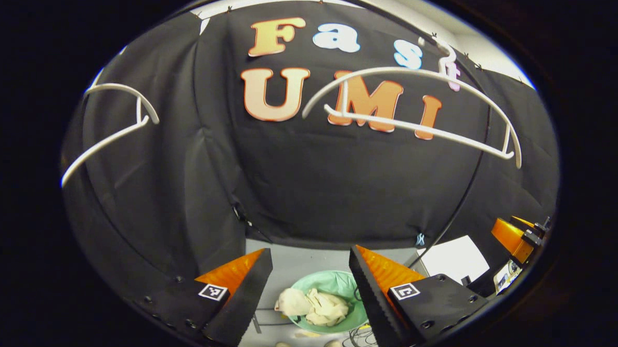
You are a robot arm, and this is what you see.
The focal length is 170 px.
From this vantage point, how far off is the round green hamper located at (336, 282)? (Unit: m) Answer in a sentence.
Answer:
The camera sees the round green hamper located at (336, 282) at a depth of 0.646 metres.
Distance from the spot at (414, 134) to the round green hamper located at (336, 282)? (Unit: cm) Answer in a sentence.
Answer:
In the real scene, the round green hamper located at (336, 282) and the spot at (414, 134) are separated by 102.0 centimetres, point to point.
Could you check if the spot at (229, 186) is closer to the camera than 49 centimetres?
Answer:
no
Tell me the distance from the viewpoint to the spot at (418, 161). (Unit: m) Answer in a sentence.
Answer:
In this image, the depth of the spot at (418, 161) is roughly 0.912 metres.
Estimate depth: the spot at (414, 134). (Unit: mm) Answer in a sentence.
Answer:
In this image, the depth of the spot at (414, 134) is roughly 821 millimetres.
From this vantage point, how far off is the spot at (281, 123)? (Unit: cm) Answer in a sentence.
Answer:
In this image, the depth of the spot at (281, 123) is roughly 80.3 centimetres.
